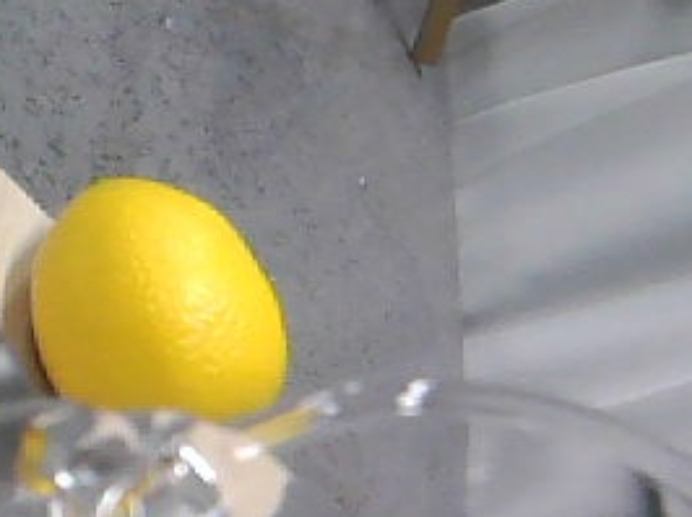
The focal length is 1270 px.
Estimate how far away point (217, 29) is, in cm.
58.6
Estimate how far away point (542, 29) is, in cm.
91.8
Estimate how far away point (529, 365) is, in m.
0.788
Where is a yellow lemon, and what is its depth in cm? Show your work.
Position in the image: (152, 297)
Edges: (33, 284), (279, 308)
Apparent size = √((279 − 33)² + (308 − 284)²) = 247 px
Real size ≈ 6.6 cm
Depth = focal length × real size ÷ apparent size = 1270 × 6.6 ÷ 247 = 33.9 cm
